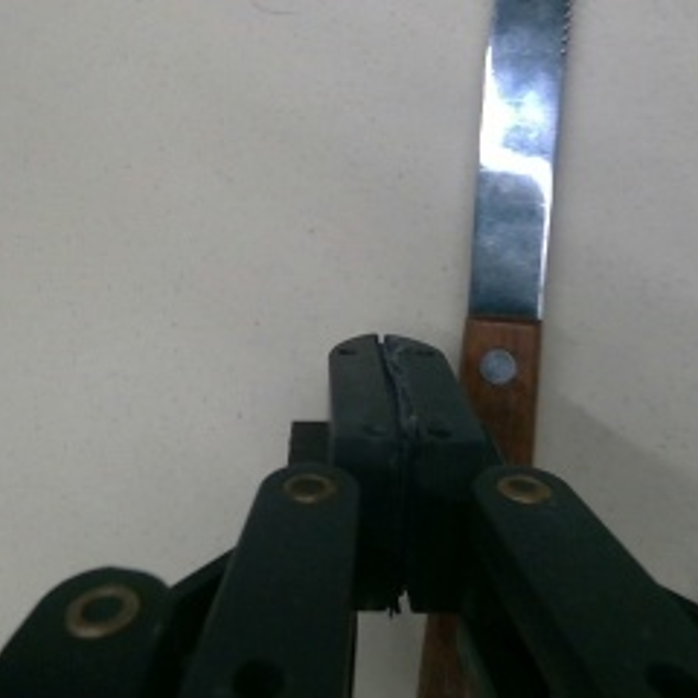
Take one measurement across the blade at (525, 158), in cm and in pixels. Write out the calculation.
True size ≈ 1.4 cm
Endpoints: (480, 154), (553, 161)
Size in pixels = √((553 − 480)² + (161 − 154)²) = 73 px
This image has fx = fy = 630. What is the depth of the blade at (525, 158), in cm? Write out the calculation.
Depth = focal length × true size / size in pixels = 630 × 1.4 / 73 = 12.1 cm
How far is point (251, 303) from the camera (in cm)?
13.4
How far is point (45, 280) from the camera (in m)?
0.148
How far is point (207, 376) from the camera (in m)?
0.133
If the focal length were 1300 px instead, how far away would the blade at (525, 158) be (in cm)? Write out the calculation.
Depth = focal length × true size / size in pixels = 1300 × 1.4 / 73 = 24.9 cm
